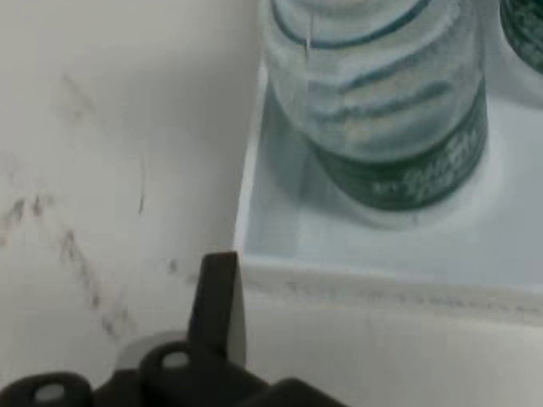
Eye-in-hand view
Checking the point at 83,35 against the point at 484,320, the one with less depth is the point at 484,320.
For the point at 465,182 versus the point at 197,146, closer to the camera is the point at 465,182.
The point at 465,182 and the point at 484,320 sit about 5.7 cm from each other.
